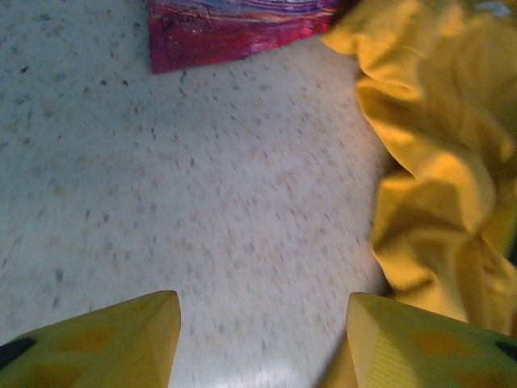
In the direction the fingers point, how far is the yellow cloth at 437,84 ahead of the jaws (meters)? 0.139 m
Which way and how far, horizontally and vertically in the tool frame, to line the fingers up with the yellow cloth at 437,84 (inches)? 4.3 in to the right / 1.8 in up
